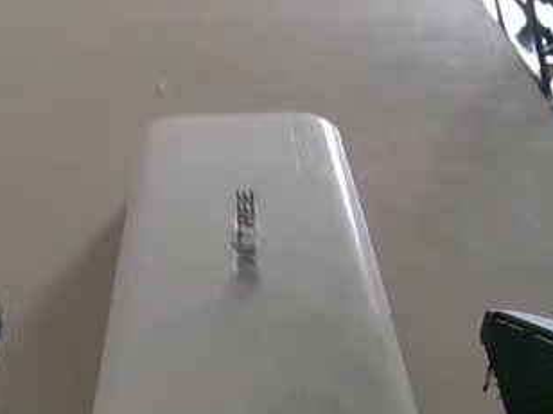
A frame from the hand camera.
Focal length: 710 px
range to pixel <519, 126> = 14.7 in.
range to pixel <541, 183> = 13.0 in.
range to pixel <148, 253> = 8.2 in.
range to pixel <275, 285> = 7.8 in.
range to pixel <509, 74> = 16.5 in.
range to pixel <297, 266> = 8.2 in.
